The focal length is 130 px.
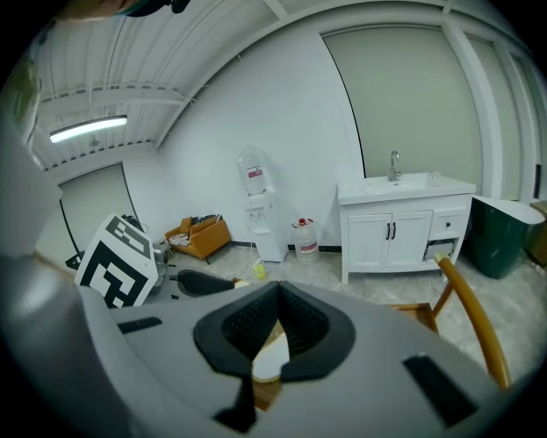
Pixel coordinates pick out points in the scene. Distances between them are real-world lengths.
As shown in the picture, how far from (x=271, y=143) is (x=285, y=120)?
278 mm

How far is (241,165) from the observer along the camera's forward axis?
4.407ft

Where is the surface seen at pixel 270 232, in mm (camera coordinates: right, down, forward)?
(-29, 145, 1447)

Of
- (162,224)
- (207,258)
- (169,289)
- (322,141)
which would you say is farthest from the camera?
(162,224)

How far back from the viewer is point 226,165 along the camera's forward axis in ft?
5.670

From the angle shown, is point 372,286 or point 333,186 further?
point 333,186

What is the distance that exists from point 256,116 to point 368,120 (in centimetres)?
113.7

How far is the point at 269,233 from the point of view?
1.451 metres

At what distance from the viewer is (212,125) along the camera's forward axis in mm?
1590

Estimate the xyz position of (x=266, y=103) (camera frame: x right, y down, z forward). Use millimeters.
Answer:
(-87, -1235, 1148)

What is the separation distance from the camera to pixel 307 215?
1441mm

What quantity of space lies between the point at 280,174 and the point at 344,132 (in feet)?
2.495

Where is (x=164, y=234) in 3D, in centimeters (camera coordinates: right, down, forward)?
(-249.9, 36.2, 257.1)

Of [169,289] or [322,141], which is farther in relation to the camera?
[322,141]

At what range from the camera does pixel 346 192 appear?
0.824 m

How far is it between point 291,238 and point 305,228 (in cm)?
39.7

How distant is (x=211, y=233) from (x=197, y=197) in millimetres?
889

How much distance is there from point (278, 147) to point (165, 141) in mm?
3032

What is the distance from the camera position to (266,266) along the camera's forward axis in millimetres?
1574

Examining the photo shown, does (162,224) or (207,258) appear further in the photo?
(162,224)

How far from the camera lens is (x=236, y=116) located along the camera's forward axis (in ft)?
4.489

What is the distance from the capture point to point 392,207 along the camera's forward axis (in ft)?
2.054

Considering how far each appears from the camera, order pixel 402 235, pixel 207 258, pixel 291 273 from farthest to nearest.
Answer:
pixel 207 258 > pixel 291 273 > pixel 402 235
